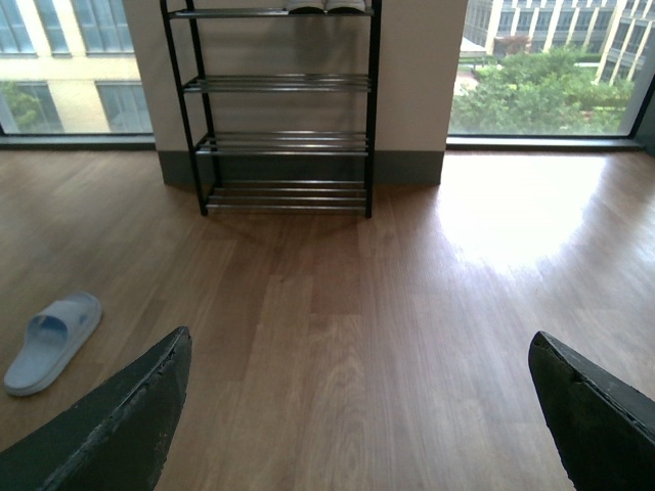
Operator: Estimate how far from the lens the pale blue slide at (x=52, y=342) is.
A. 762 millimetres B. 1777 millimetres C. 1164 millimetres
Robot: A
